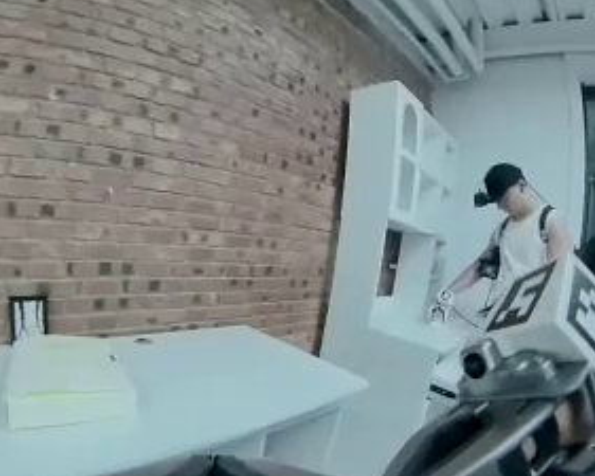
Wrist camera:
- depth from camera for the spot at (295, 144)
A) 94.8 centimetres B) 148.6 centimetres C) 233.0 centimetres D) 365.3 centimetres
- B
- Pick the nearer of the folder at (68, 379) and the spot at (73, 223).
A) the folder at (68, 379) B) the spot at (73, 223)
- A
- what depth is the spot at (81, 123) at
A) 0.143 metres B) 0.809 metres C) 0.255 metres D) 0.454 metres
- B
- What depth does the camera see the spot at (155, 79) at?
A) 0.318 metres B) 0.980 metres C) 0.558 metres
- B
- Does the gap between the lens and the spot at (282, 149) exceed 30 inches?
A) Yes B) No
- A
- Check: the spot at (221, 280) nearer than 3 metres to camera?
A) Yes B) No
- A
